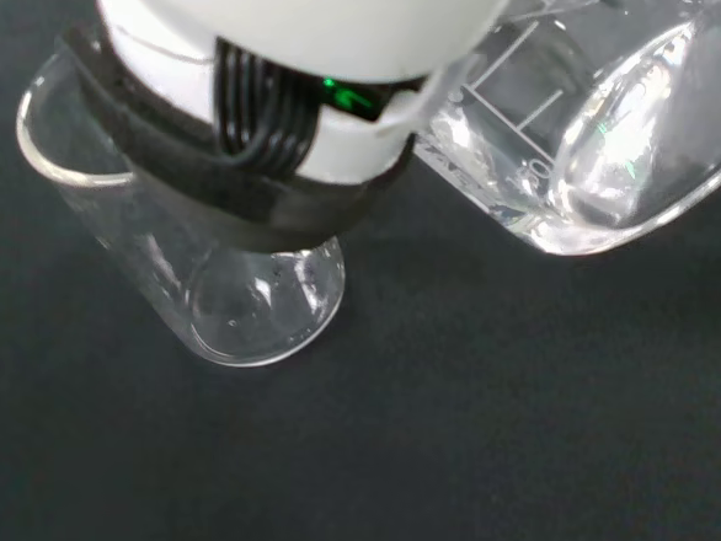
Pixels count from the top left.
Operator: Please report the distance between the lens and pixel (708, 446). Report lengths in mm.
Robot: approx. 213 millimeters
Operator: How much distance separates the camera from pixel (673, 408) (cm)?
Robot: approx. 22.1 centimeters
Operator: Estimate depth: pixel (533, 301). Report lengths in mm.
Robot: approx. 250 millimeters
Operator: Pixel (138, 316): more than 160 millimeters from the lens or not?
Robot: yes
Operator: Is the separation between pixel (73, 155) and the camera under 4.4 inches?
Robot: no
